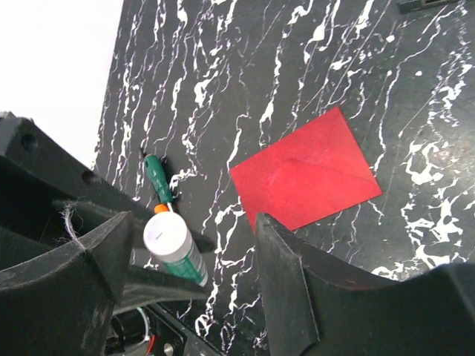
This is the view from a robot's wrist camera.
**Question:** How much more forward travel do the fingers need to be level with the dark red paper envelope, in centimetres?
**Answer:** approximately 16.6 cm

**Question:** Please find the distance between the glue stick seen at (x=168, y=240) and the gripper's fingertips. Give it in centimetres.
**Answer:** approximately 1.6 cm

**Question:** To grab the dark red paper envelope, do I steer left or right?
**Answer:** right

